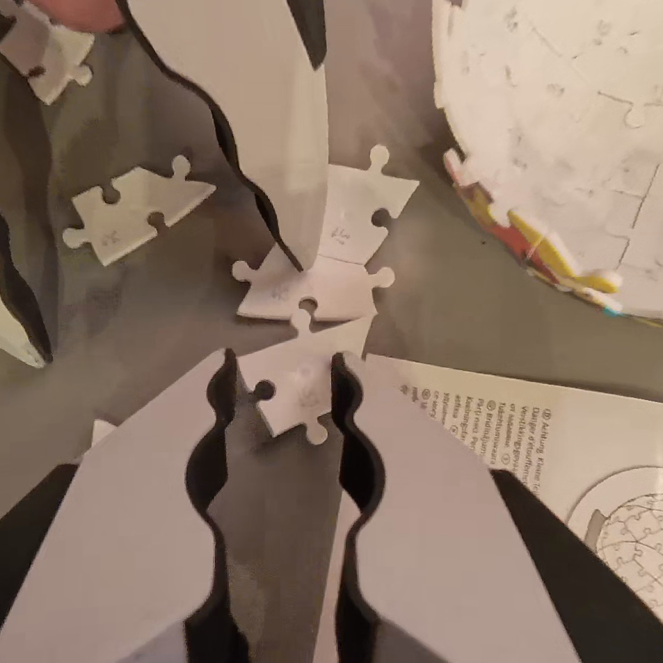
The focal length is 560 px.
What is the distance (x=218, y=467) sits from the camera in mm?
101

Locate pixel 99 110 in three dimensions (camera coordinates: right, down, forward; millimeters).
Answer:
(-75, -67, 184)

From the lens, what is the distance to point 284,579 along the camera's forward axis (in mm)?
151

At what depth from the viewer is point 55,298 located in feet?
0.55

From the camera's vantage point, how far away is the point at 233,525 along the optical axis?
0.15 metres

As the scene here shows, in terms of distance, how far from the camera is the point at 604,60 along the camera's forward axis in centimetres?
18.6

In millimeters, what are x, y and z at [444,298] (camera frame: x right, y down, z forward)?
(33, -7, 175)

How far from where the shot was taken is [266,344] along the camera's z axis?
16.9 cm

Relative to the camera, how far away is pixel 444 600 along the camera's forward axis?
69 mm

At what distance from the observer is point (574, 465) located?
0.16 m

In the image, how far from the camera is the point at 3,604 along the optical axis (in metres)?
0.06
